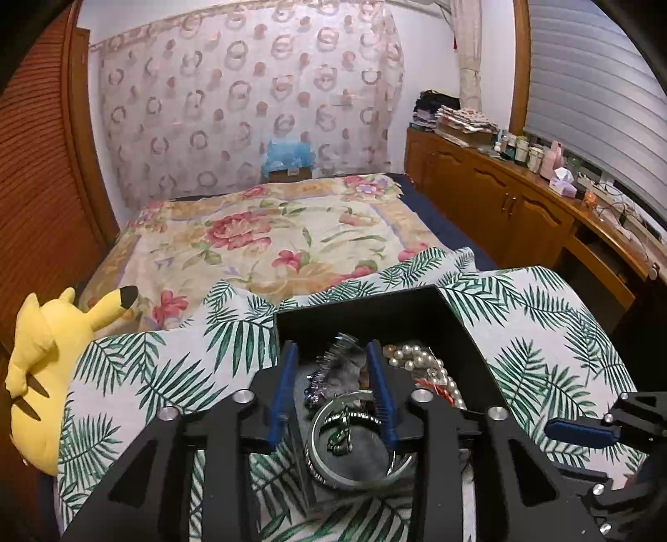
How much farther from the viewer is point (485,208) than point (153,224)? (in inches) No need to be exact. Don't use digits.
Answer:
Thirteen inches
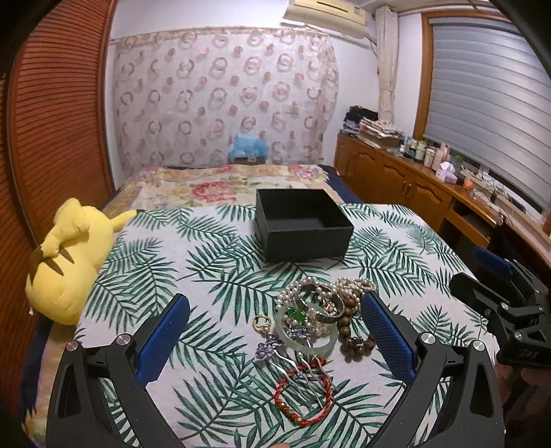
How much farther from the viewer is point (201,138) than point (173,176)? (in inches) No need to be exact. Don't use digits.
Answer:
Twenty-three inches
